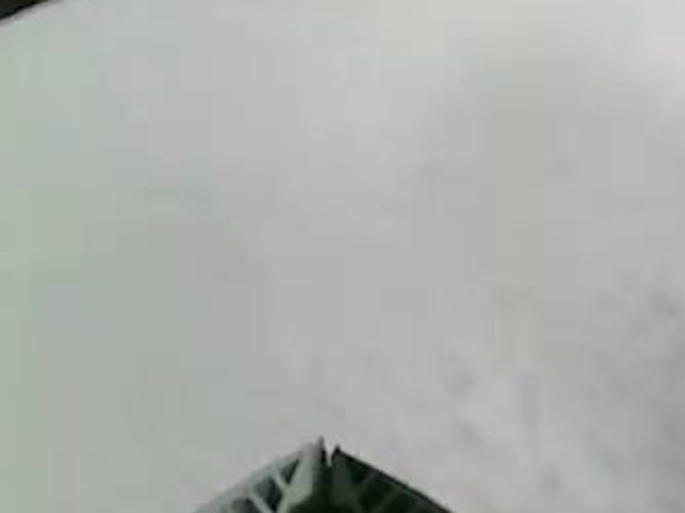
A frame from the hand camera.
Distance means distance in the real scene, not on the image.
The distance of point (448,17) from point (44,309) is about 215 mm.
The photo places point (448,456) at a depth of 310 mm.
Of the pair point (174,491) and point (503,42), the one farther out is point (503,42).
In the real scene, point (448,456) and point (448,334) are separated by 46 mm, point to point.
